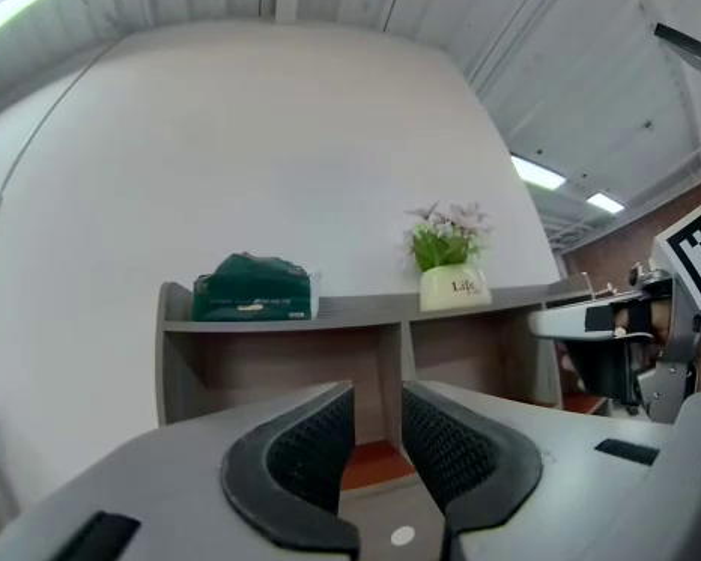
### How far does the camera sit from the tissue pack at (253, 289)? Measure in centimeters.
29.4 cm.

### How far does the camera sit from the spot at (537, 309)? Measure in centimeters.
36.4 cm.

### How far does the camera sit from the spot at (264, 470)? Measure in centimeters.
4.9 cm.

### How far does the camera sit from the spot at (276, 336)? Measure in centimeters.
37.5 cm.

### How far does the camera sit from the spot at (300, 178)? Measure in centimeters.
48.3 cm.

